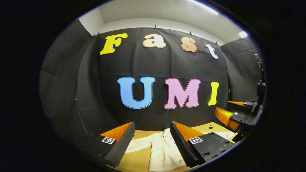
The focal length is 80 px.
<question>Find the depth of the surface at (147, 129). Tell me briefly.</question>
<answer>I'd say 68.7 centimetres.</answer>
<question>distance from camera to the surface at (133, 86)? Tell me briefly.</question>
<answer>Depth: 64.0 centimetres.</answer>
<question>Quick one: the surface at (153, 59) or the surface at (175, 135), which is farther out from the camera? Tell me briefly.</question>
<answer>The more distant is the surface at (153, 59).</answer>
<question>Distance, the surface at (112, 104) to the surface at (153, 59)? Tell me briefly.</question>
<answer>roughly 61.3 centimetres</answer>
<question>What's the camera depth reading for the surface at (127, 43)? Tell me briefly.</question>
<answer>It's 63.2 centimetres away.</answer>
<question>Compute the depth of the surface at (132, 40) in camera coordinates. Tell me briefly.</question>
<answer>Close to 63.3 centimetres.</answer>
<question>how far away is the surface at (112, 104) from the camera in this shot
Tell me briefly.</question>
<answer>That's 65.0 centimetres.</answer>
